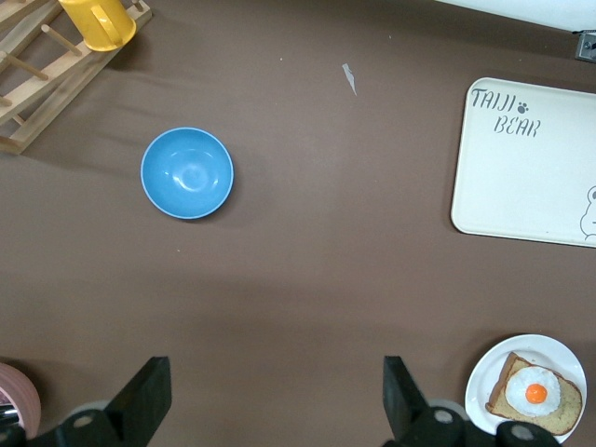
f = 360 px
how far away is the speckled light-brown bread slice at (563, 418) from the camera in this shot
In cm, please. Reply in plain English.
The z-distance from the camera to the speckled light-brown bread slice at (563, 418) is 61.4 cm.

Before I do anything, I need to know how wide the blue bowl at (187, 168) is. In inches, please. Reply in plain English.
The physical width of the blue bowl at (187, 168) comes out to 5.3 in.

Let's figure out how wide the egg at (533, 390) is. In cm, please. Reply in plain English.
The egg at (533, 390) has a width of 9.4 cm.

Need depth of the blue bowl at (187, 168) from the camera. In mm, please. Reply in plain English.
Looking through the camera, the blue bowl at (187, 168) is about 564 mm away.

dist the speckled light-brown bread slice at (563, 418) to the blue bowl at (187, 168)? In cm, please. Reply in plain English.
The actual distance between the speckled light-brown bread slice at (563, 418) and the blue bowl at (187, 168) is close to 75.7 cm.

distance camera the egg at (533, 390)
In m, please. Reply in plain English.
The range from the camera to the egg at (533, 390) is 0.610 m.

